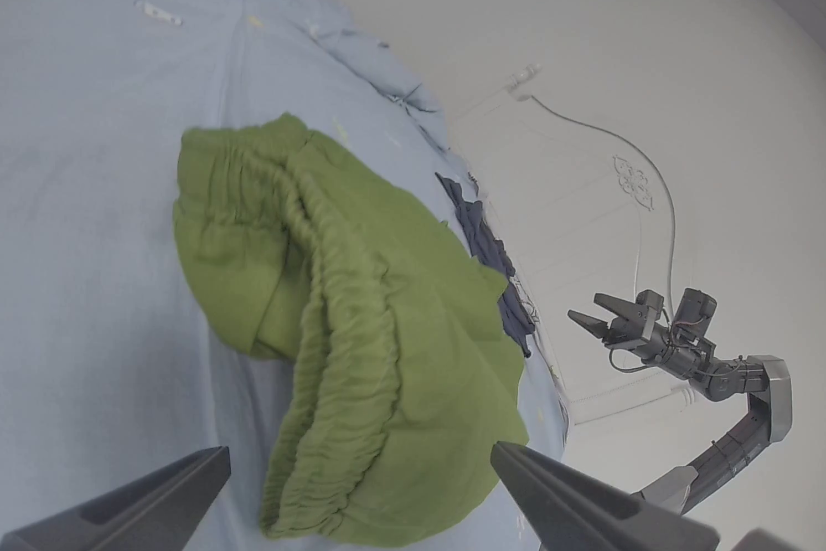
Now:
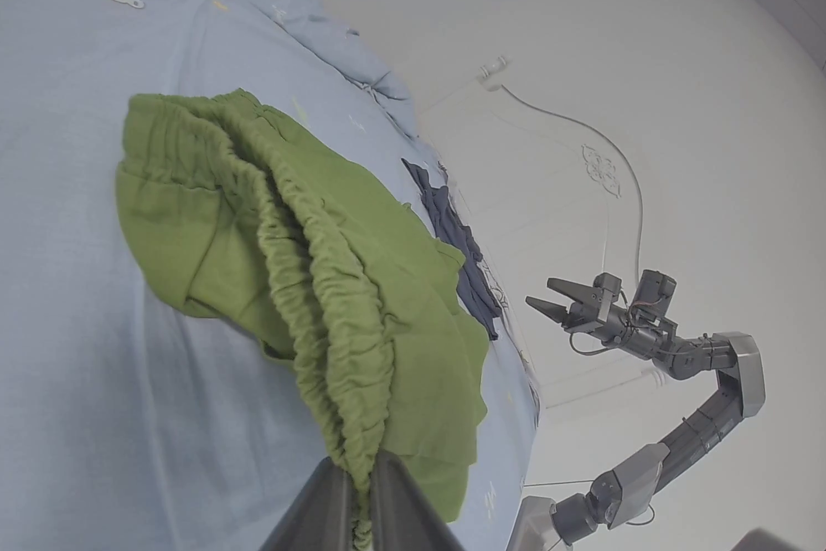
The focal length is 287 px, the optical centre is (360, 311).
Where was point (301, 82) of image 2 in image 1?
[339, 99]
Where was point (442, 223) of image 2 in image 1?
[477, 240]
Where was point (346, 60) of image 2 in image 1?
[378, 73]
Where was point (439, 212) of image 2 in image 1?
[474, 228]
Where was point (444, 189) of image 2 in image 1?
[478, 204]
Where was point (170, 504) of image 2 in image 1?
[241, 550]
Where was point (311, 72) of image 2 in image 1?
[347, 88]
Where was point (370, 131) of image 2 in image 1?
[405, 146]
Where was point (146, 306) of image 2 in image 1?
[212, 352]
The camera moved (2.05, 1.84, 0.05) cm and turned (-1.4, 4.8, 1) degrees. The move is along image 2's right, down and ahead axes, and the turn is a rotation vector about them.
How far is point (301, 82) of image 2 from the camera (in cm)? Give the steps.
Same point in image 1: (339, 99)
Lens distortion: too large to triangulate
Depth by eye ≈ 34.8 cm
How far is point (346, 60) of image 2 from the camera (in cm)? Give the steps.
Same point in image 1: (378, 73)
Lens distortion: too large to triangulate
Depth by eye ≈ 54.4 cm
